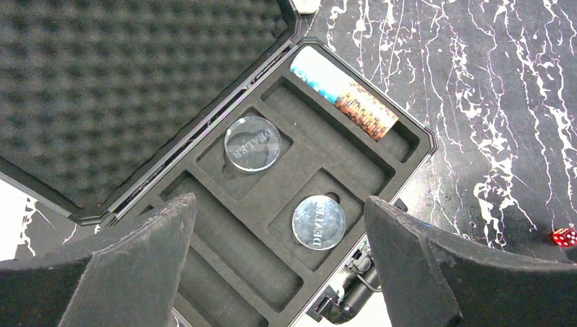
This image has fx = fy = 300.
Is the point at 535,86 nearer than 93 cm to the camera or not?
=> yes
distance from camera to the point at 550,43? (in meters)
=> 0.441 m
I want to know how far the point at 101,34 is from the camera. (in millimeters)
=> 263 mm
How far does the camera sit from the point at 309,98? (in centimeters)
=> 34.4 cm
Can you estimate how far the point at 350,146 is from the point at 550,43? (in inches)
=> 14.8 in
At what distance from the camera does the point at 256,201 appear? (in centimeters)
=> 31.1 cm
